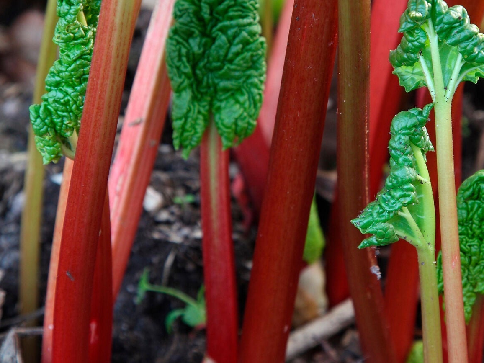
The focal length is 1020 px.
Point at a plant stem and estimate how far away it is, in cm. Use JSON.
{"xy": [360, 135], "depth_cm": 37.2}
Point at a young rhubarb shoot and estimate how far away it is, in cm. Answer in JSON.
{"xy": [70, 60], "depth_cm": 37.6}
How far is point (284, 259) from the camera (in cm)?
40.2
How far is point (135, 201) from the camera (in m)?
0.447
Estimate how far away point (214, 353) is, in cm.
44.4
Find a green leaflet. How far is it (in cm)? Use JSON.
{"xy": [216, 46], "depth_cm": 41.4}
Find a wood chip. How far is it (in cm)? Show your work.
Position in the image: (320, 329)
Opposite edges: (285, 352), (353, 307)
Span in pixels = sqrt((353 - 285)**2 + (352 - 307)**2) = 82 px
Physical span ~ 4.0 cm
Distance = focal length * physical span / span in pixels = 1020 * 4.0 / 82 = 49.8 cm
